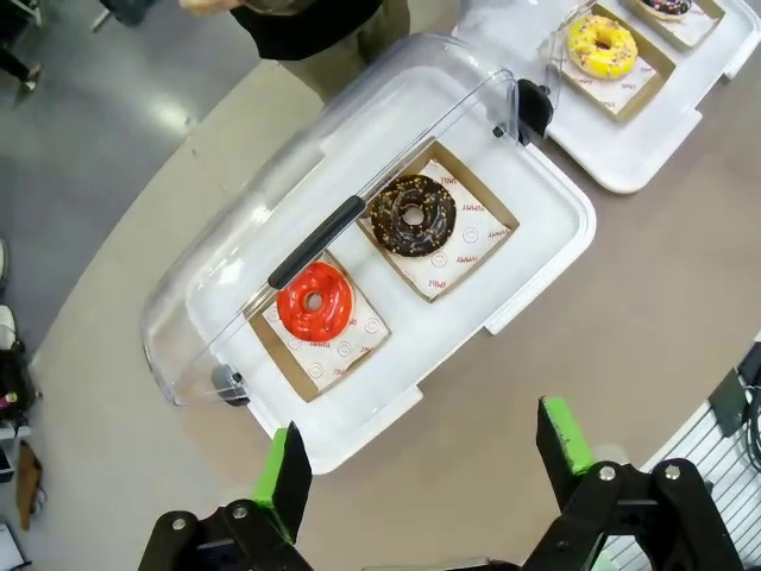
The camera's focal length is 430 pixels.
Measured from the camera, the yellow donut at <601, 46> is 432 mm away.
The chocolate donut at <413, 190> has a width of 92 mm.
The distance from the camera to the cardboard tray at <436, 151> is 473 mm.
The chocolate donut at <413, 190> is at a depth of 464 mm.
